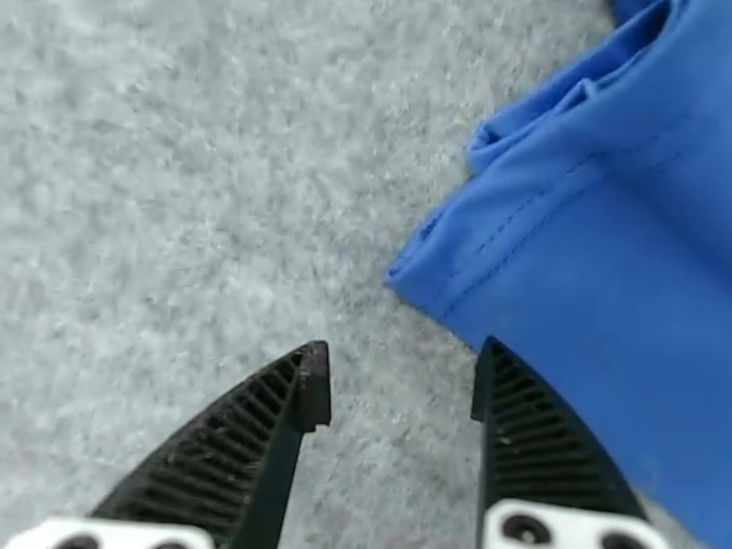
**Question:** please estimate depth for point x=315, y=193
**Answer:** 129 mm

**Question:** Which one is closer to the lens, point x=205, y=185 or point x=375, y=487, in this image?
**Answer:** Point x=205, y=185

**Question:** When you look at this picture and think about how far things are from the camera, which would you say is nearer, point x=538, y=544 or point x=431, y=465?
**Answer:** Point x=538, y=544

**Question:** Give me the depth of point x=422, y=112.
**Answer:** 128 mm

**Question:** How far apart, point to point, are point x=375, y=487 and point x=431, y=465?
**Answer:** 16 mm

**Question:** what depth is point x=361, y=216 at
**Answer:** 131 mm

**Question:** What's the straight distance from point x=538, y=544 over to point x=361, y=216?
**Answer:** 78 mm

